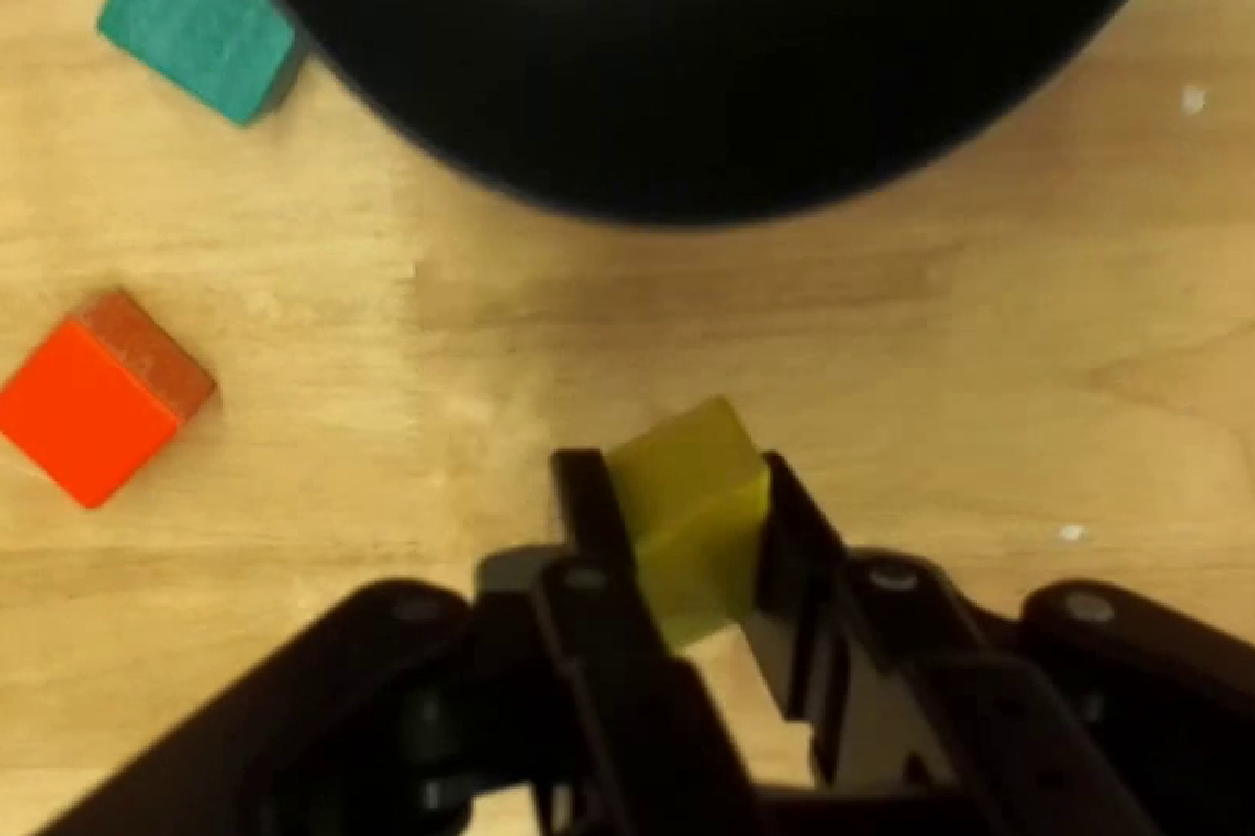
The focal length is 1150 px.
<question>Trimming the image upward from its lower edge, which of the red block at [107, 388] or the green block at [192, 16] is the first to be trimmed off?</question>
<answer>The red block</answer>
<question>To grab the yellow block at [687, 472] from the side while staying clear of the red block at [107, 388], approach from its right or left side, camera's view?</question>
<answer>Right</answer>
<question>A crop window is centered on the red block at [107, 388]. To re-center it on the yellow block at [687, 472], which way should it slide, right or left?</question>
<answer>Right</answer>
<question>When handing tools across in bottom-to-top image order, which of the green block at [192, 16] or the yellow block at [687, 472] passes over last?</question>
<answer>The green block</answer>
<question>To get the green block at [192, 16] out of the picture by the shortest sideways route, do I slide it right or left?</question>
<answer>Left</answer>
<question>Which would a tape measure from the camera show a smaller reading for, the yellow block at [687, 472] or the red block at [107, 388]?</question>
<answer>The yellow block</answer>
